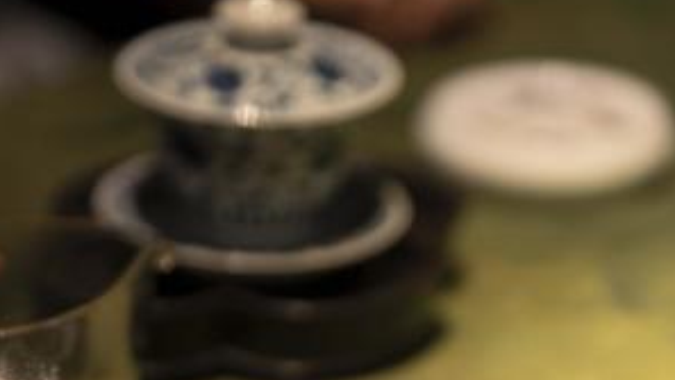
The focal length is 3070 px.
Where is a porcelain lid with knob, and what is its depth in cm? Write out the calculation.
Position in the image: (257, 67)
Edge pixels: (114, 64), (401, 71)
Apparent size = √((401 - 114)² + (71 - 64)²) = 287 px
True size ≈ 9.3 cm
Depth = focal length · true size / apparent size = 3070 · 9.3 / 287 = 99.5 cm
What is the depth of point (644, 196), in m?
1.110
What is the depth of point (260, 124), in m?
0.984
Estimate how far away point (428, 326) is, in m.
0.998
